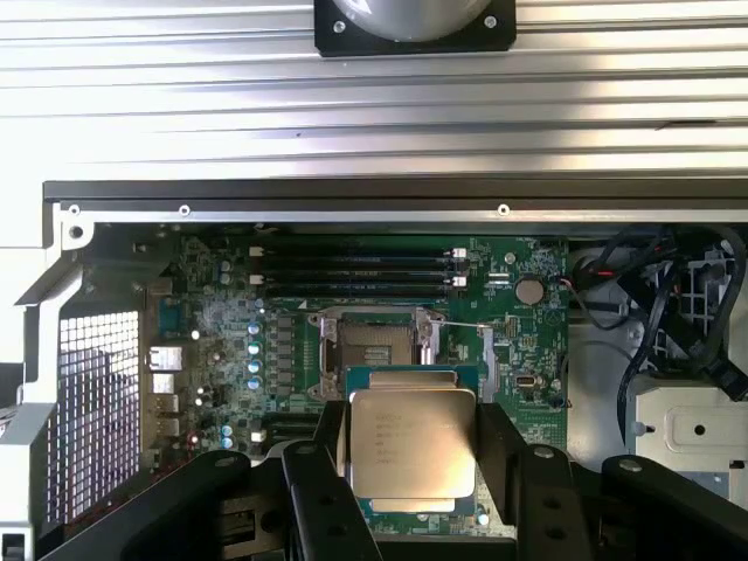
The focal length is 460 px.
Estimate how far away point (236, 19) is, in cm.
37.4
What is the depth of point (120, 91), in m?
0.380
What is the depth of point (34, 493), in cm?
20.6
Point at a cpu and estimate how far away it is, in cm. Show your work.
Pixel: (410, 445)
Edge pixels: (409, 371), (409, 512)
Apparent size = 512 − 371 = 141 px
True size ≈ 4.3 cm
Distance from the camera = focal length × true size / apparent size = 460 × 4.3 / 141 = 14.0 cm
